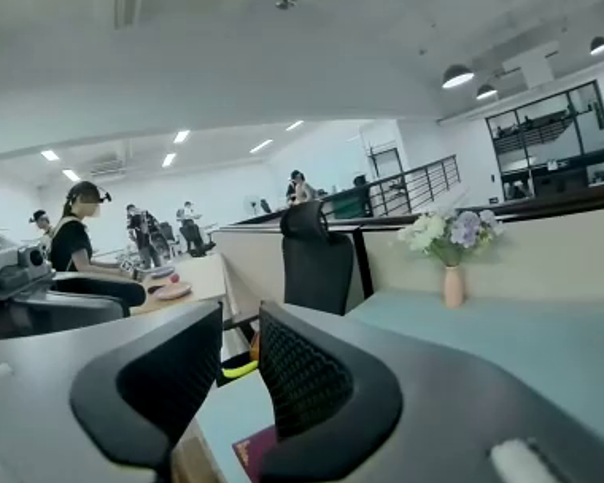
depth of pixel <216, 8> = 1665mm.
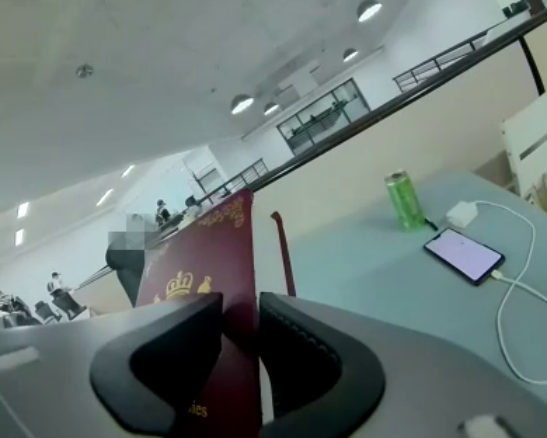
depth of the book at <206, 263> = 132mm.
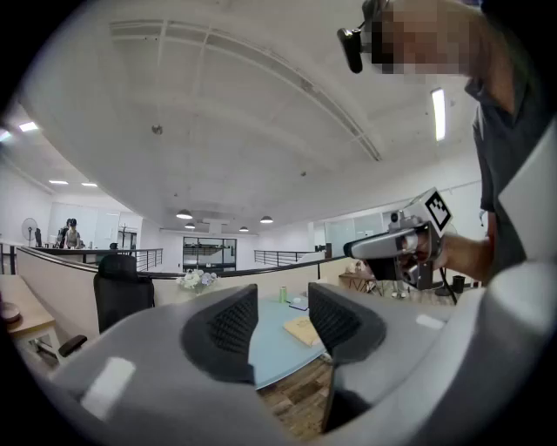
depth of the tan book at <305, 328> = 589mm.
